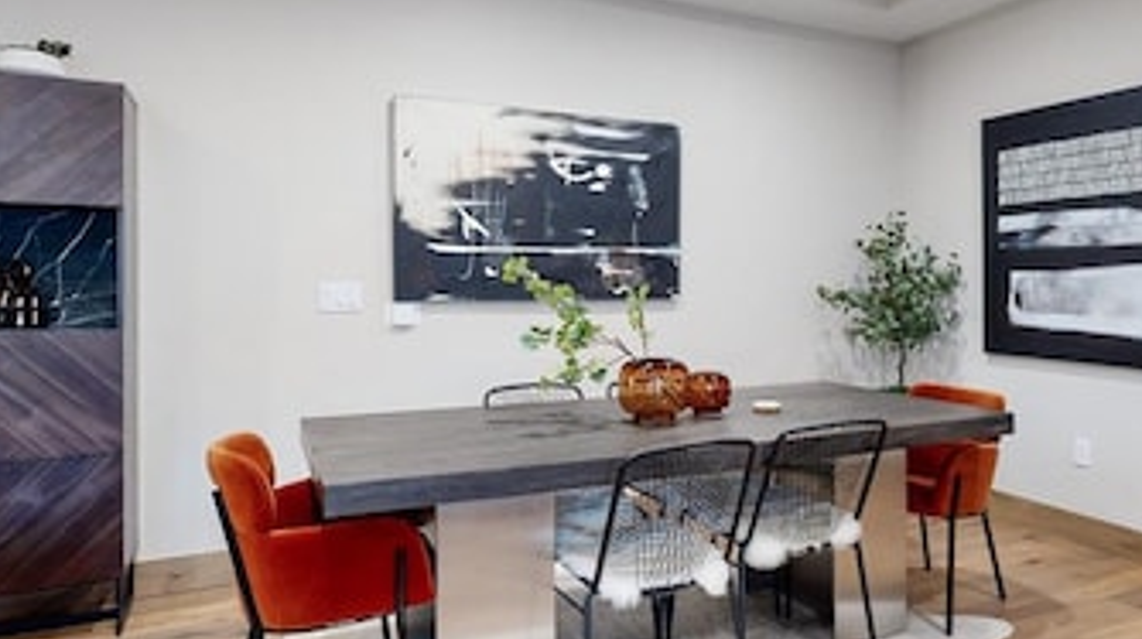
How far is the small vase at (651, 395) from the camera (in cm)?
287.9
